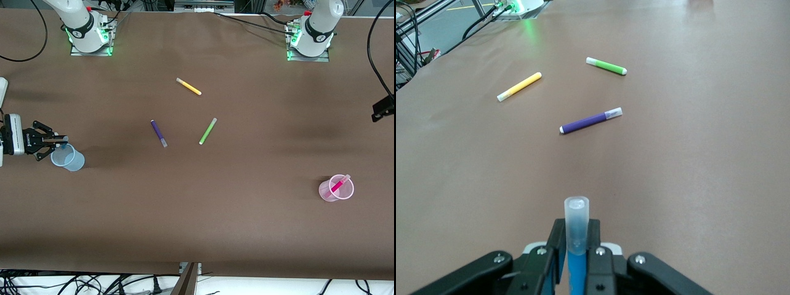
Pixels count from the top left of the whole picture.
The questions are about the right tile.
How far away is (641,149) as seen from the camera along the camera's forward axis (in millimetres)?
426

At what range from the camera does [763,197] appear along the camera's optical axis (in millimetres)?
334

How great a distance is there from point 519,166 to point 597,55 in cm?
40.3

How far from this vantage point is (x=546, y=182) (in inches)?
16.36

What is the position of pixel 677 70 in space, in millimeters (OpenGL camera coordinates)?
(197, 184, -562)

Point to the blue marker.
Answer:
(576, 246)

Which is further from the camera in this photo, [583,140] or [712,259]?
[583,140]

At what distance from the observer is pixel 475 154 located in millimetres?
494

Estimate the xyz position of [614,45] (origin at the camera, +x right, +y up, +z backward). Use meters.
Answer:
(0.060, 0.303, -0.696)

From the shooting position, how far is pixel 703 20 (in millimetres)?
703

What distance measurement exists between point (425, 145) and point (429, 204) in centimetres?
18.2

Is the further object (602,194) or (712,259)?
(602,194)

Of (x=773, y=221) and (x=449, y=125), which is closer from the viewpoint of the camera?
(x=773, y=221)

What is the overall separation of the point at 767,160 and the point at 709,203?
12.4 centimetres

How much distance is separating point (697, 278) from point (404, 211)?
0.49 m

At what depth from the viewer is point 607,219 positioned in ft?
1.16

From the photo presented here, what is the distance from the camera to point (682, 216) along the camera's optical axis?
33.7cm

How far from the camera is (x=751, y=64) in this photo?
53.2 cm
